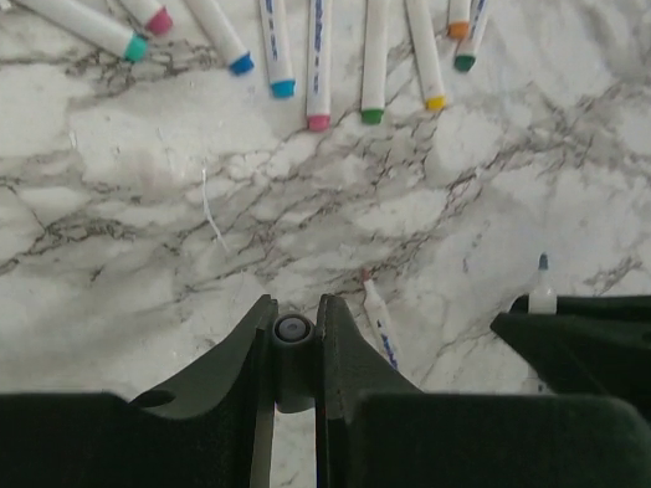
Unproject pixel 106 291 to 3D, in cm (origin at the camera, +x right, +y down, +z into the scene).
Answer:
(-9.5, 2.0, 20.9)

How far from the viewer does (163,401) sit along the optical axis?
7.2 centimetres

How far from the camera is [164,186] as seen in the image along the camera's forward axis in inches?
8.73

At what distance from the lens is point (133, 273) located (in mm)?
215

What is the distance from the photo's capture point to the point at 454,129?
322mm

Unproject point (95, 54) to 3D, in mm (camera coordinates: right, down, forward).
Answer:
(-97, -80, 204)

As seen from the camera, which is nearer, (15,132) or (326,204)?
(15,132)

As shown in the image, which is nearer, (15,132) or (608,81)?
(15,132)

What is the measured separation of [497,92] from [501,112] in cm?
1.4

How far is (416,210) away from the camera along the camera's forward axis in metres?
0.305

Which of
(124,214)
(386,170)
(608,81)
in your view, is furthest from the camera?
(608,81)

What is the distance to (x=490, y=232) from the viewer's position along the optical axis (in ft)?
1.129

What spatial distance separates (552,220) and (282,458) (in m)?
0.273

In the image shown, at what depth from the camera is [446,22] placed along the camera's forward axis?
31.5 cm

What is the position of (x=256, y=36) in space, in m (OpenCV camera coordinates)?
(-0.035, -0.104, 0.244)

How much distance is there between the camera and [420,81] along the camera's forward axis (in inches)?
11.98

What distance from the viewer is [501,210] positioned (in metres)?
0.350

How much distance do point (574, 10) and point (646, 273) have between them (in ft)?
0.847

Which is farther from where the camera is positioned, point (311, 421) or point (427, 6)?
point (427, 6)

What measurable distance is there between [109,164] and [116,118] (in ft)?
0.066

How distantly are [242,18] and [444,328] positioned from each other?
0.221m

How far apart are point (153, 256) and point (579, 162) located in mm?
351

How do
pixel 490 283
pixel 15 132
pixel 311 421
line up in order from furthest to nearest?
pixel 490 283 → pixel 311 421 → pixel 15 132
